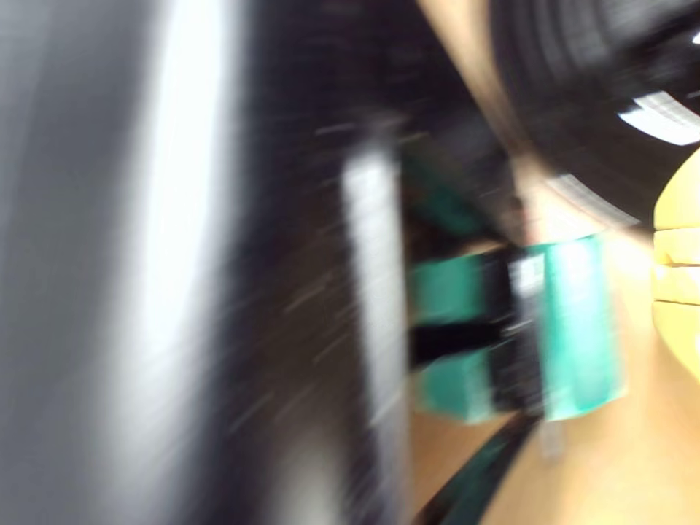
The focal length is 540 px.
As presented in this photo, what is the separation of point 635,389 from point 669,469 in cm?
4.5

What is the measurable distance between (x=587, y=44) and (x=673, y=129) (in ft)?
0.212

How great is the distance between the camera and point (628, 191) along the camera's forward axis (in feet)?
0.977

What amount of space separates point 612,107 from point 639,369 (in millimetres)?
145

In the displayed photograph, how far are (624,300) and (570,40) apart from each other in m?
0.148

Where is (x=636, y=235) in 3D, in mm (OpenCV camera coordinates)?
(157, -15, 299)

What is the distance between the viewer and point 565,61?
1.003 ft

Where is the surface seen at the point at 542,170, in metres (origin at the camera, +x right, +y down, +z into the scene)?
(0.111, -0.053, 0.317)

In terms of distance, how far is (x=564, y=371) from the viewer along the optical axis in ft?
0.675

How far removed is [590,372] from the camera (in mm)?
205

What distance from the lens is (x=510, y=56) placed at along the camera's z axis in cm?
32.1

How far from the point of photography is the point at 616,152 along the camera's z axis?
30.0 centimetres

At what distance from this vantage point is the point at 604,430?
308 mm

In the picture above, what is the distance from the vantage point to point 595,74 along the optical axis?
0.987ft

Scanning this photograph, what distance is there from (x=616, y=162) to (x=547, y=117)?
0.045 meters

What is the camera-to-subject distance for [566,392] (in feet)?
0.672

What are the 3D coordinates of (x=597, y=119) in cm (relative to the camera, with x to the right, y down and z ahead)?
(13.6, -7.9, 30.3)
